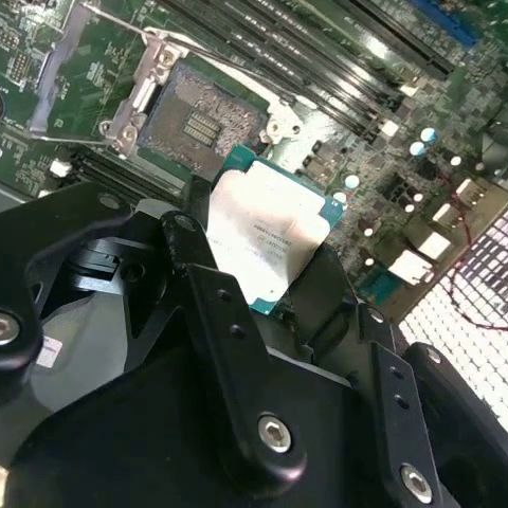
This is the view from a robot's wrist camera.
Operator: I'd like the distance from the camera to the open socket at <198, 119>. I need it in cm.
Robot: 24.0
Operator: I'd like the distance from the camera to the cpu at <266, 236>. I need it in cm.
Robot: 14.4
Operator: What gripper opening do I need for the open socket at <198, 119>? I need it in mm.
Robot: 77
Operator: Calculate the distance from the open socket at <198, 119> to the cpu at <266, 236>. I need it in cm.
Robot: 12.3
